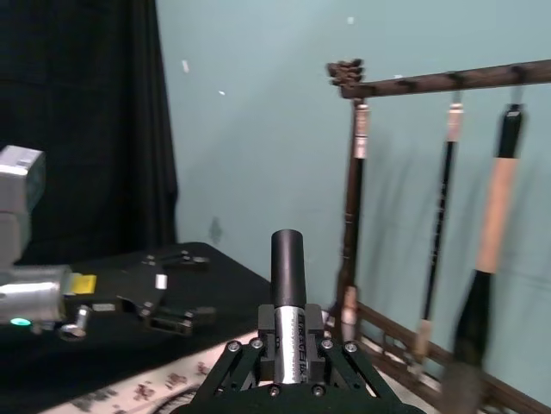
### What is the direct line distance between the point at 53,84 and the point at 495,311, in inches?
37.5 inches.

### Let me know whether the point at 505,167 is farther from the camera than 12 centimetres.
Yes.

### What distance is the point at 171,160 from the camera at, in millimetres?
967 millimetres.

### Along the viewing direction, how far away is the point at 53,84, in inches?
31.0 inches.

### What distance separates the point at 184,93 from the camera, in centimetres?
87.7 centimetres.

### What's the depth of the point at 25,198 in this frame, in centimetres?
26.2 centimetres.

